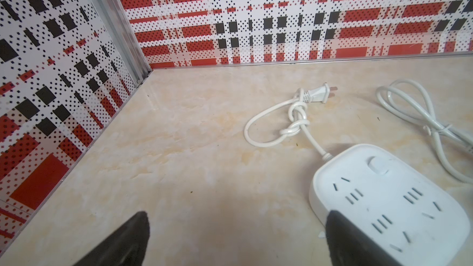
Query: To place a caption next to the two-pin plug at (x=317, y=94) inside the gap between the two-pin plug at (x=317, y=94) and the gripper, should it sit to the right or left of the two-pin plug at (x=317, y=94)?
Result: left
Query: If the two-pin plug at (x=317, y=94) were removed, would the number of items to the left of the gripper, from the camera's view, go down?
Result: no
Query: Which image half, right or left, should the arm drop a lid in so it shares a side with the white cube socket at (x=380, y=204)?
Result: right
